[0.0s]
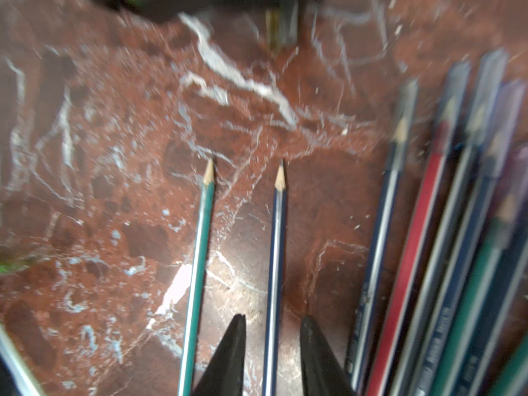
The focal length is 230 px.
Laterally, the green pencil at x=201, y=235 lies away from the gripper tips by 4.2 centimeters to the left.
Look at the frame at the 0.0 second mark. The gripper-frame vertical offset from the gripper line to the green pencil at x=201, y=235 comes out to 0.8 centimeters up.
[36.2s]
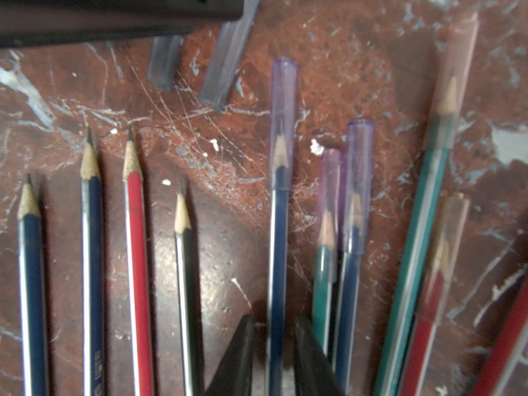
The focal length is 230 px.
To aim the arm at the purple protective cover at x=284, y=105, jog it 0.4 centimeters to the right and 7.7 centimeters up.
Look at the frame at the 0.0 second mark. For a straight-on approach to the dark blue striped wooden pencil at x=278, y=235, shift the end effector 0.3 centimeters to the right and 1.1 centimeters up.
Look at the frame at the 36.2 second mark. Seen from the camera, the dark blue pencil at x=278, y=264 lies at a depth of 9.3 centimeters.
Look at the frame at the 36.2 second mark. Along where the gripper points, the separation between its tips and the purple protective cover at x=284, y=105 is 3.2 centimeters.
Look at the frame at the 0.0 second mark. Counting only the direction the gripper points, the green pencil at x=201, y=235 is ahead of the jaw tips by 4.6 centimeters.
